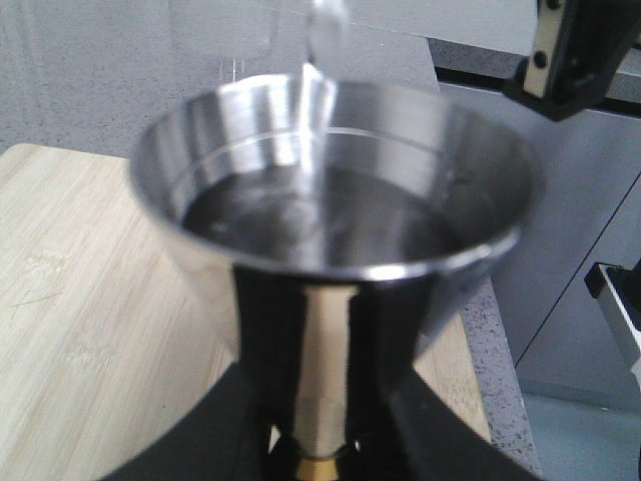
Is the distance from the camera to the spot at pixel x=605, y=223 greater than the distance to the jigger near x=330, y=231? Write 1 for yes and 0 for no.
1
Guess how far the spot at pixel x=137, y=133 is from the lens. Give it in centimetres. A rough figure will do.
39 centimetres, roughly.
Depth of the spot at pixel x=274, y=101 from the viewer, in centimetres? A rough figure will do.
It's 7 centimetres away.
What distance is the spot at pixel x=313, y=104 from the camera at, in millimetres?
About 75 millimetres.
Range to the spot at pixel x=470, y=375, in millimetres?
Close to 231 millimetres.
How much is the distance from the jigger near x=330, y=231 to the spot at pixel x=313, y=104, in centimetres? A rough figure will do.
Roughly 2 centimetres in a straight line.
